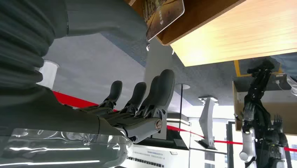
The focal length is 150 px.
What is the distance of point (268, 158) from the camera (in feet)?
4.62

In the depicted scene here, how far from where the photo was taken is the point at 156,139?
0.99m

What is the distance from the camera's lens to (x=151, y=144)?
37.10 inches

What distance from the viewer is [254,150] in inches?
53.32

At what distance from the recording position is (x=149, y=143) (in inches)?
37.28
